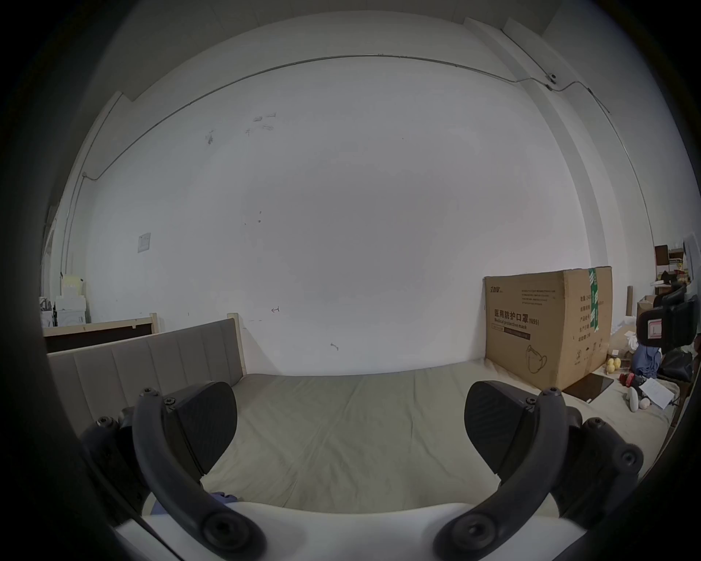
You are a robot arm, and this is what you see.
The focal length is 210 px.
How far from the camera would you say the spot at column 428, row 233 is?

Estimated at 44.3 in.

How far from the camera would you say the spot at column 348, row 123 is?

Estimated at 46.1 in.

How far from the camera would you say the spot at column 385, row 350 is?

Estimated at 43.7 in.

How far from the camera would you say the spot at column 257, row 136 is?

Estimated at 47.2 in.

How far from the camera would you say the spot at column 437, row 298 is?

Estimated at 43.7 in.

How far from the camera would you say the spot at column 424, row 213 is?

Estimated at 44.4 in.

